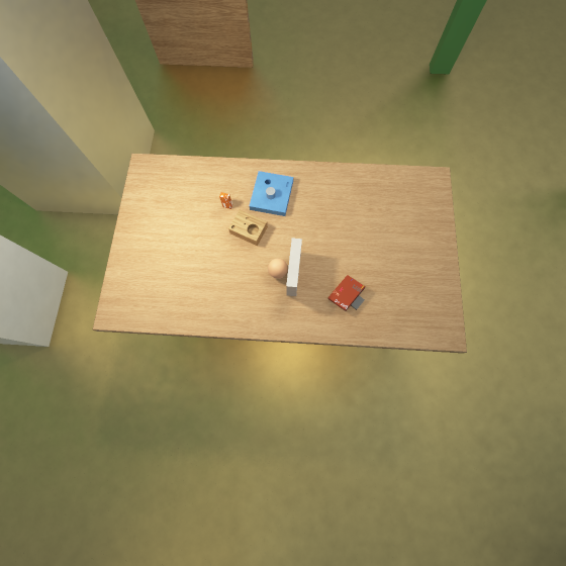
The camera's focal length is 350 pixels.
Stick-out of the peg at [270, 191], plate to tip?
around 3 cm

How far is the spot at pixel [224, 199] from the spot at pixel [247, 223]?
around 11 cm

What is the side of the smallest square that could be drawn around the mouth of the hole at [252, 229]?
around 4 cm

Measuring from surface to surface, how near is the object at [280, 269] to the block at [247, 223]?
around 9 cm

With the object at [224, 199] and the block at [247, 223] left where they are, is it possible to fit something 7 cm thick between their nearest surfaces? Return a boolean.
false

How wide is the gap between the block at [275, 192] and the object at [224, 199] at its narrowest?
around 7 cm

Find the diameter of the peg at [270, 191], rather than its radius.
around 3 cm

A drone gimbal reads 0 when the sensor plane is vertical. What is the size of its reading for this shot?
around 73 degrees

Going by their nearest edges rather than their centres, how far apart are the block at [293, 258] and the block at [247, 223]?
around 12 cm

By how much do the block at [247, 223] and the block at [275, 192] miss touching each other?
around 3 cm

